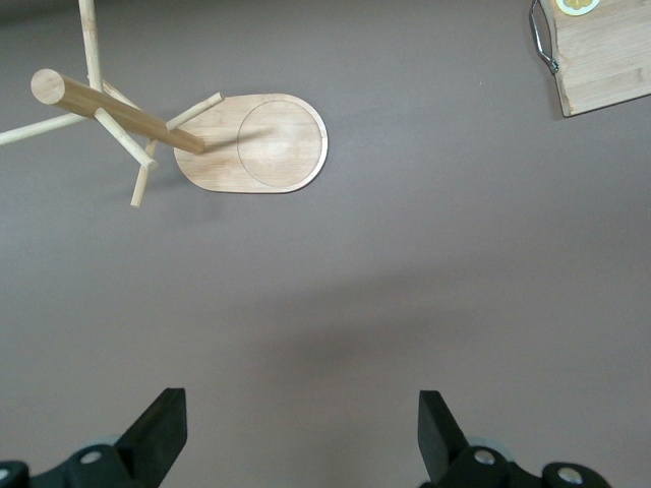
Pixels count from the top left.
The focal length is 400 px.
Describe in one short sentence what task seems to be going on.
The open gripper is above a grey surface with a pegged stand and a board, perhaps about to handle one of them, but the exact task isn't clear.
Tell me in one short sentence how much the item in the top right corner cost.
I can't tell its price from the photo.
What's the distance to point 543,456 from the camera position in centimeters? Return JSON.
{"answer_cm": 59.5}
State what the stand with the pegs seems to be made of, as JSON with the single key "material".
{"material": "wood"}
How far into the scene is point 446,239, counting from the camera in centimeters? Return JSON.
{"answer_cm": 56.2}
